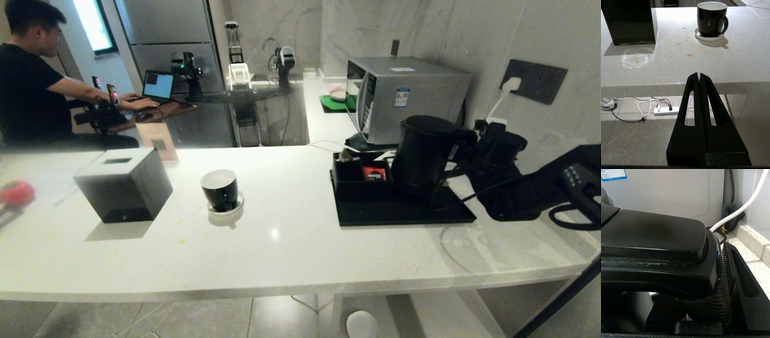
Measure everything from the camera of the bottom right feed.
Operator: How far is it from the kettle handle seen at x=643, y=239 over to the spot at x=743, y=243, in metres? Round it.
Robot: Best guess: 0.37 m.
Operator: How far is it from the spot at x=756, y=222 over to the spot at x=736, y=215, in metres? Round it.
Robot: Best guess: 0.10 m.
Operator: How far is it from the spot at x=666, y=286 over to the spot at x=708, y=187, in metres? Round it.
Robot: Best guess: 0.36 m.
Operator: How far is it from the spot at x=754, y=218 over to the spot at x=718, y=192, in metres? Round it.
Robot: Best guess: 0.11 m.
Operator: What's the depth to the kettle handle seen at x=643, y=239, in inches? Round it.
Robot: The camera is 2 in from the kettle handle seen at x=643, y=239.
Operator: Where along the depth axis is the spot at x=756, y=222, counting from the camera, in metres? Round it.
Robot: 0.34 m.
